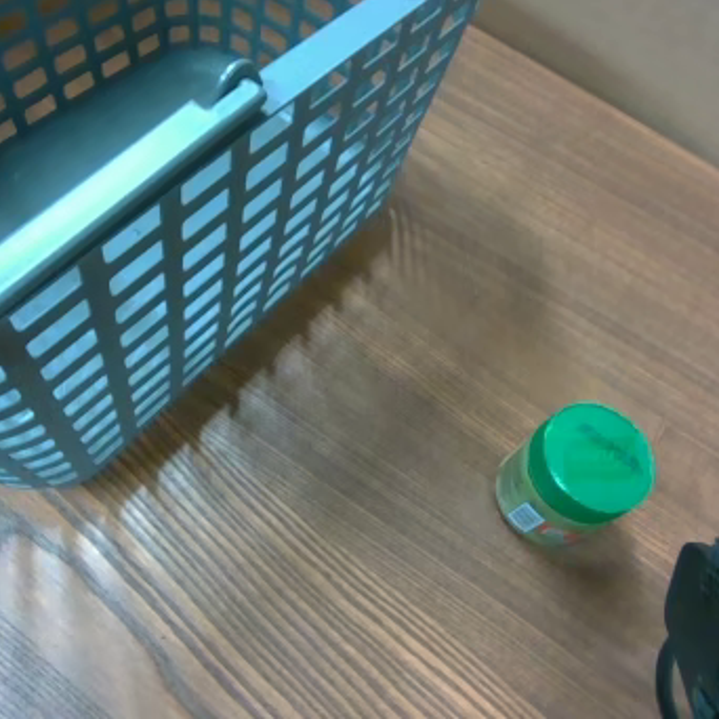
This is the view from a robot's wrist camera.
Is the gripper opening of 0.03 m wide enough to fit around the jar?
No.
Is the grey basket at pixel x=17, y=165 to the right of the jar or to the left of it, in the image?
Left.
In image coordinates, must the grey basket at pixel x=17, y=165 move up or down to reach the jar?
Down.
